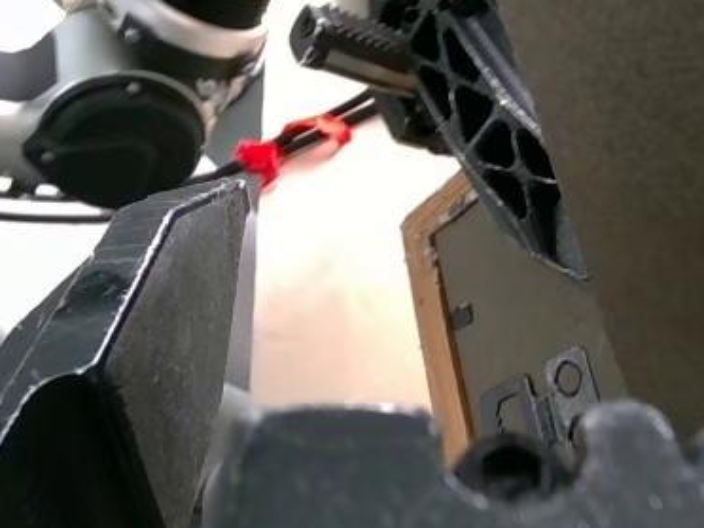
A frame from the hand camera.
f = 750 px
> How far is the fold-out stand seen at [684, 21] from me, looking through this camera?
Approx. 58 mm.
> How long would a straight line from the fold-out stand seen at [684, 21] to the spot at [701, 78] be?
Approx. 5 mm.
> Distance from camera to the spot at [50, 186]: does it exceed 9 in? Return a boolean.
True
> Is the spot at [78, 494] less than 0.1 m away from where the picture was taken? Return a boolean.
True
